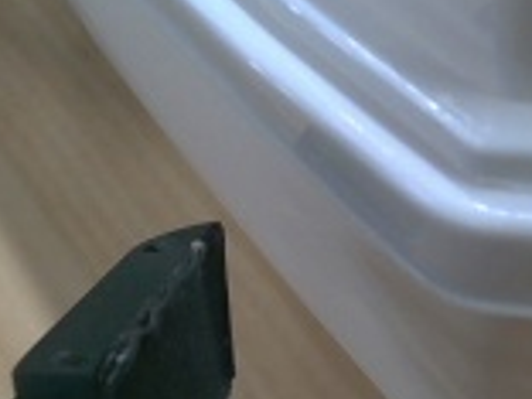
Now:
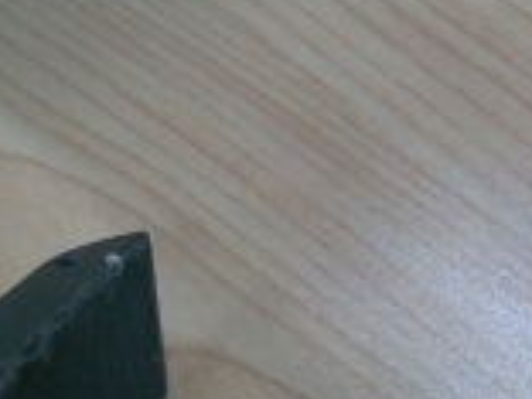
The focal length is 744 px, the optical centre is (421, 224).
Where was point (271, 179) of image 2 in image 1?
out of view
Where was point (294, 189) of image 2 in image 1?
out of view
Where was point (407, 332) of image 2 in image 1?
out of view
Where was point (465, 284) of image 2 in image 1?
out of view
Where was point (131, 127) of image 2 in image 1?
out of view
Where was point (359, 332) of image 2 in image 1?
out of view
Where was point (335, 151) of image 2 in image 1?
out of view
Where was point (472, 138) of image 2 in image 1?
out of view
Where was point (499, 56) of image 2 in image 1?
out of view
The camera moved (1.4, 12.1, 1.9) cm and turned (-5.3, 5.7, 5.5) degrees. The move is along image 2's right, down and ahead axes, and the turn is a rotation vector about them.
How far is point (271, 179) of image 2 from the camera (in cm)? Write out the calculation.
Same point in image 1: out of view, so can't triangulate
Estimated depth ≈ 11.6 cm
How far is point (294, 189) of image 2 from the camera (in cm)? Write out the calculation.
Same point in image 1: out of view, so can't triangulate
Estimated depth ≈ 11.6 cm
